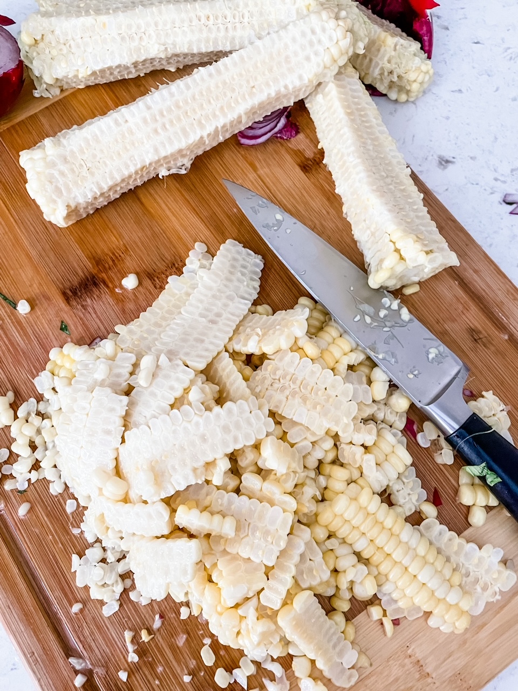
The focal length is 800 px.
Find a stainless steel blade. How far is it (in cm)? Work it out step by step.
Position in the image: (358, 305)
Endpoints: (224, 180), (468, 410)
Size in the image = sqrt((468 - 224)**2 + (410 - 180)**2) = 335 px
True size ~ 15.6 cm
Distance from the camera = focal length * true size / size in the image = 800 * 15.6 / 335 = 37.3 cm
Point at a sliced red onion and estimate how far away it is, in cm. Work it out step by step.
Position in the image: (268, 128)
Endpoints: (237, 140), (289, 121)
Size in the image = sqrt((289 - 237)**2 + (140 - 121)**2) = 55 px
True size ~ 2.8 cm
Distance from the camera = focal length * true size / size in the image = 800 * 2.8 / 55 = 40.7 cm
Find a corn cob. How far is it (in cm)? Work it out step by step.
Position in the image: (183, 117)
Endpoints: (31, 195), (346, 32)
Size in the image = sqrt((346 - 31)**2 + (195 - 32)**2) = 355 px
True size ~ 16.9 cm
Distance from the camera = focal length * true size / size in the image = 800 * 16.9 / 355 = 38.1 cm
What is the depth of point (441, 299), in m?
0.388
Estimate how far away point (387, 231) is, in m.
0.363
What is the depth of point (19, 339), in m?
0.387
